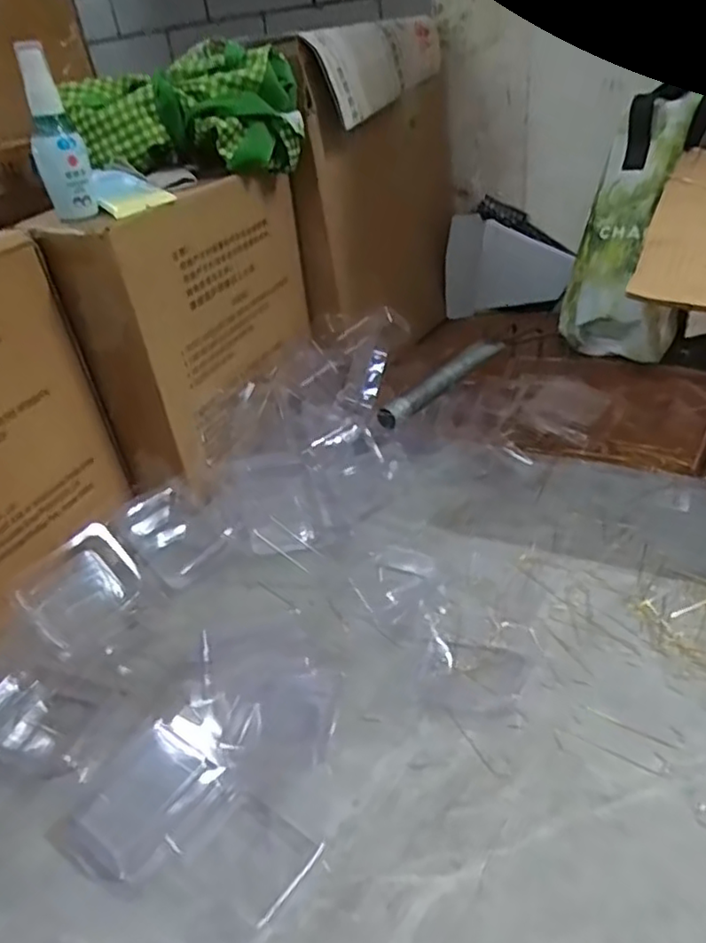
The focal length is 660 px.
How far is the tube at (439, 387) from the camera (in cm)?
69.2
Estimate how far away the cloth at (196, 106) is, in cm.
63.2
